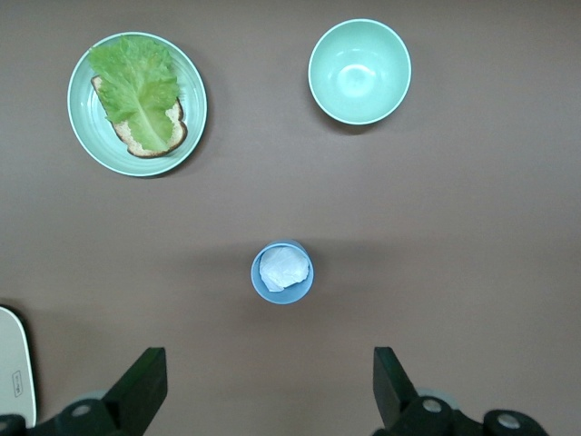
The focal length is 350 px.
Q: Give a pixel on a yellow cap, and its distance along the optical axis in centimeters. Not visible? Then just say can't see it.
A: can't see it
